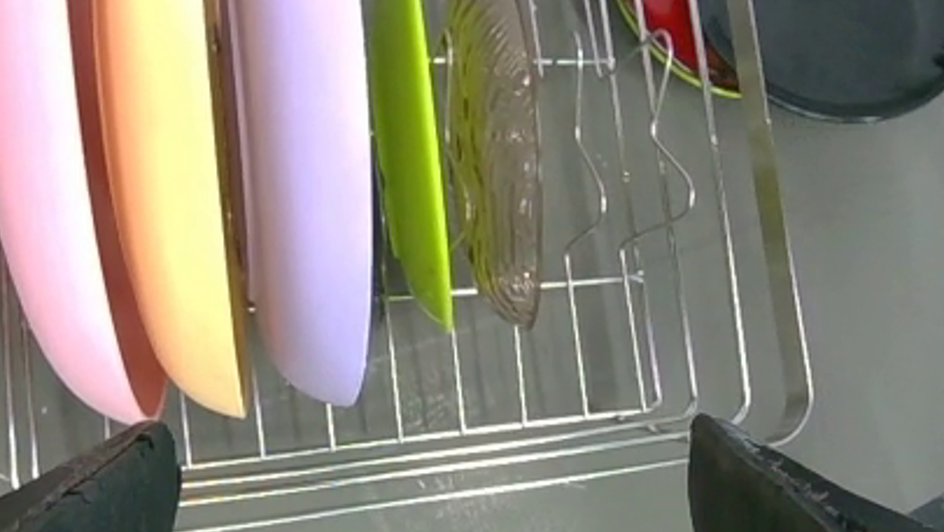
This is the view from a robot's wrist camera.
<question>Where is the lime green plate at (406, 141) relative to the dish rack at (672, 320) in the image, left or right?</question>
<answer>Left.</answer>
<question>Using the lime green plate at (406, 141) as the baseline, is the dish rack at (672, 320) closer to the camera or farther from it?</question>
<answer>Farther.</answer>
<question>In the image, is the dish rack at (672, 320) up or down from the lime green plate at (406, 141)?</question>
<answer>Down.</answer>
